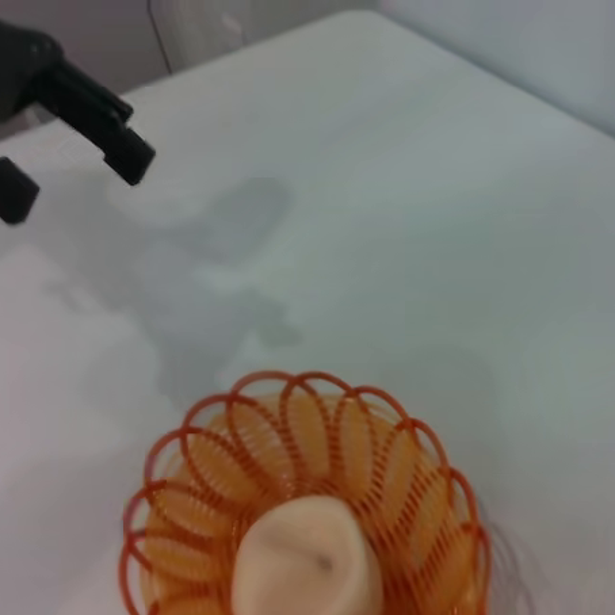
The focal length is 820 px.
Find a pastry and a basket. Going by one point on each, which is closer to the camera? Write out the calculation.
Pastry: pixel (306, 573), depth ≈ 31.2 cm
Basket: pixel (230, 454), depth ≈ 37.8 cm
Depths: 31.2 < 37.8
Closer to the camera: pastry
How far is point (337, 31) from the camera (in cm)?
78.2
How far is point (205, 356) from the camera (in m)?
0.477
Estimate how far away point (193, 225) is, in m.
0.575
